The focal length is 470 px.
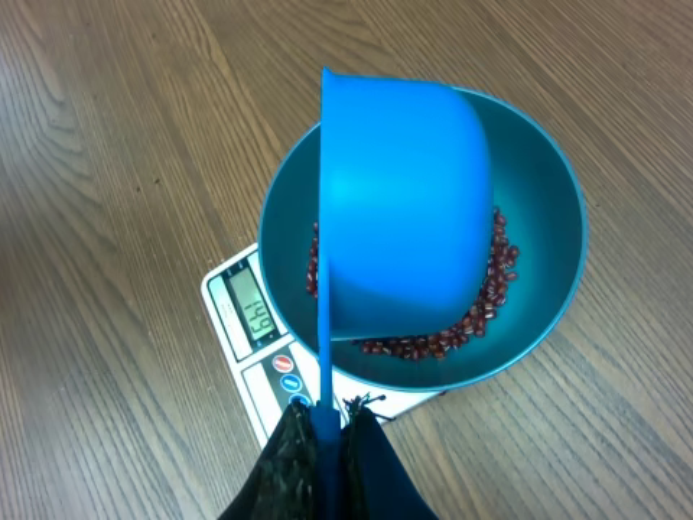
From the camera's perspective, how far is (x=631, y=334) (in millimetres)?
301

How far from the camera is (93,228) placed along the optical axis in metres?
0.41

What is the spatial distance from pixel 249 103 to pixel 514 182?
0.817 ft

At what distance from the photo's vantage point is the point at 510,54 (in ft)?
1.25

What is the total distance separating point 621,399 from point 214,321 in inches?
10.90

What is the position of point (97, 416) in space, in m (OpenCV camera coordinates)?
(-0.191, 0.120, 0.354)

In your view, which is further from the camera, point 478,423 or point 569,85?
point 569,85

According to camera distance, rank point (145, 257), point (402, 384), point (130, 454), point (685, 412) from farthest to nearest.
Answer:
point (145, 257)
point (130, 454)
point (685, 412)
point (402, 384)

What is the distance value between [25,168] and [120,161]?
105 mm

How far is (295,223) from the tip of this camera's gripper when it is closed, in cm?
20.5

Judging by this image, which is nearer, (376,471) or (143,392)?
(376,471)

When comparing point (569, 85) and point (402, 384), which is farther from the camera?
point (569, 85)

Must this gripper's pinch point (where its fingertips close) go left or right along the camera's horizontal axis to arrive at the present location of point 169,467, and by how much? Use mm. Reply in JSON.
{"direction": "left", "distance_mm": 126}

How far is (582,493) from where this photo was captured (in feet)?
0.92

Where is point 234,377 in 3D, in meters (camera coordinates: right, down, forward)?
(-0.082, 0.086, 0.343)

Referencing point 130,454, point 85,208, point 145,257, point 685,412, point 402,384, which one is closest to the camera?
point 402,384

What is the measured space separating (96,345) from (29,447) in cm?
8.9

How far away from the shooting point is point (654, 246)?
314 mm

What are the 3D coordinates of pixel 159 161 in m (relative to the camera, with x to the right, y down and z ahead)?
(-0.167, -0.089, 0.415)

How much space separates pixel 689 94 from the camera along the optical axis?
341 millimetres

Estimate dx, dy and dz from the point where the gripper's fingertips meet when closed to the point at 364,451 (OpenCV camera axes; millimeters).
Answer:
(4, -6, -24)

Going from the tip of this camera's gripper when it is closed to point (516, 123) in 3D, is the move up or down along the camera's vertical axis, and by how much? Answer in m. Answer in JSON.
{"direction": "up", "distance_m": 0.108}

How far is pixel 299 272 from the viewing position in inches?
11.30

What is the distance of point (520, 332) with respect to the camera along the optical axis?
0.24 metres

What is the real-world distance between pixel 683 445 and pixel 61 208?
507 mm

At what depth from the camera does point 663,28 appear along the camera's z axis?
36.1cm
